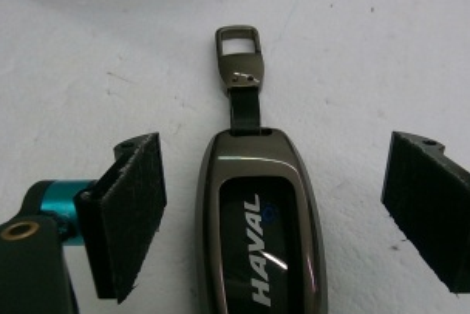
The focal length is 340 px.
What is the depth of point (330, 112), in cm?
14.9
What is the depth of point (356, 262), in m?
0.119
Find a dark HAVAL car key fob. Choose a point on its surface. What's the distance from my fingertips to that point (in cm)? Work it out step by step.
Where the fingertips would meet: pixel (273, 192), depth ≈ 11.2 cm
Dark HAVAL car key fob: pixel (260, 242), depth ≈ 10.6 cm
Ahead = object depth - fingertip depth = 10.6 - 11.2 = -0.6 cm
Right of the fingertips ≈ -0.5 cm
Down from the fingertips ≈ 1.5 cm
Total distance = √(ahead² + right² + down²) = √((-0.6)² + (-0.5)² + 1.5²) = 1.7 cm
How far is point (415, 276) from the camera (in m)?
0.118
